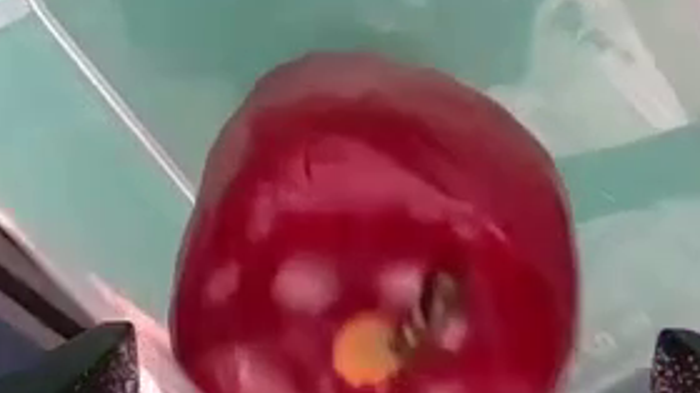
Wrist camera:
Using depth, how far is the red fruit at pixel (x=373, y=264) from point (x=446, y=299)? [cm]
1.1 cm
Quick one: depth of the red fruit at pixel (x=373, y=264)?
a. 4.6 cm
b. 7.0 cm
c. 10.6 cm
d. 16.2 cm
c
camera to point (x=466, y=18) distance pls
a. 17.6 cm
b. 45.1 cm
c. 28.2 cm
a
